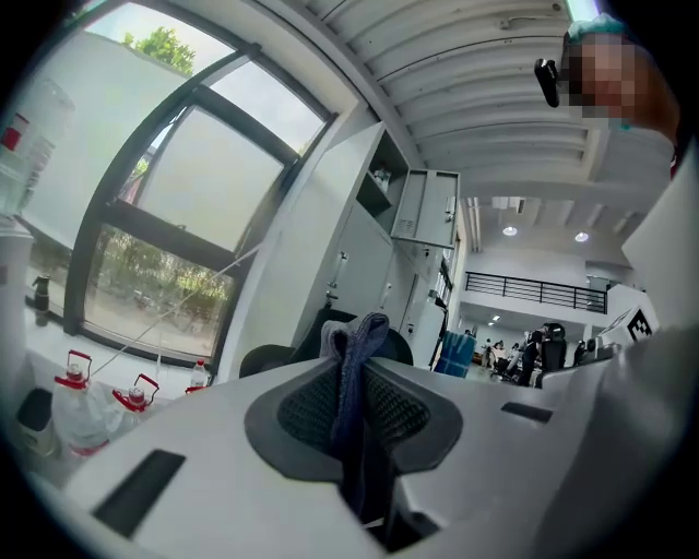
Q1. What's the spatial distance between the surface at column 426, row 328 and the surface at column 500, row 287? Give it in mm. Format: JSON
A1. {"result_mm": 6450}

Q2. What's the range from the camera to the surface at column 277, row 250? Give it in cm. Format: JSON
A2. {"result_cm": 68.8}

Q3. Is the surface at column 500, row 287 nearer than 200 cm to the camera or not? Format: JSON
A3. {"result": false}

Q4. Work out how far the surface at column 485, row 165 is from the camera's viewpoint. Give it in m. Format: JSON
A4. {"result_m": 1.320}

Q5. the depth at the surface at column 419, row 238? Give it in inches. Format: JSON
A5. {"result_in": 24.8}

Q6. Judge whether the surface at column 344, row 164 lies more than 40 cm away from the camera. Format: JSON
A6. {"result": true}

